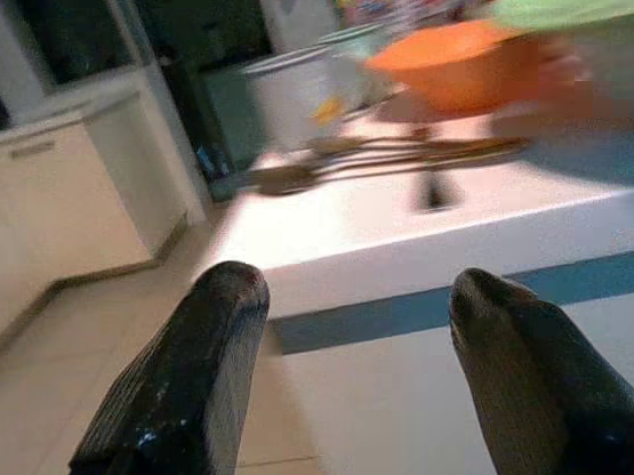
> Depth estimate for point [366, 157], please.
about 0.371 metres
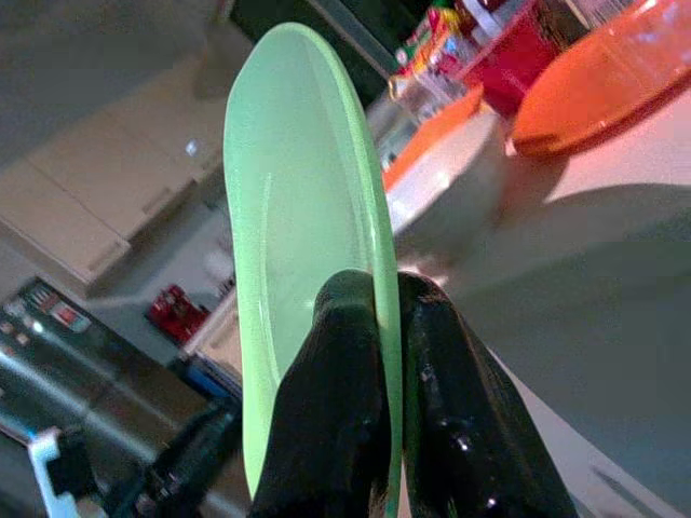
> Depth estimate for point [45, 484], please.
about 0.247 metres
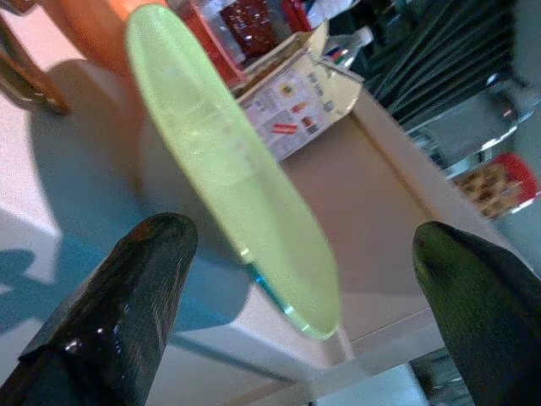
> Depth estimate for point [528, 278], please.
about 0.068 metres
